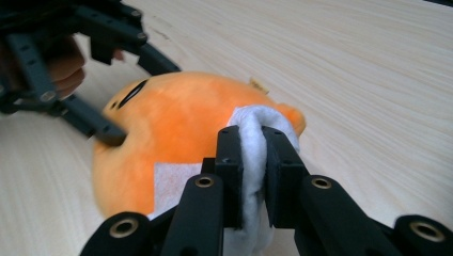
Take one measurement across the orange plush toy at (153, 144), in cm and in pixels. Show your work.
Actual size ≈ 11.7 cm
Endpoints: (93, 173), (262, 92)
Apparent size = sqrt((262 - 93)^2 + (173 - 92)^2) = 187 px
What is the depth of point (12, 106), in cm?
12.8
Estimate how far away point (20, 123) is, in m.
0.264
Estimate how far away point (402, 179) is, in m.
0.185
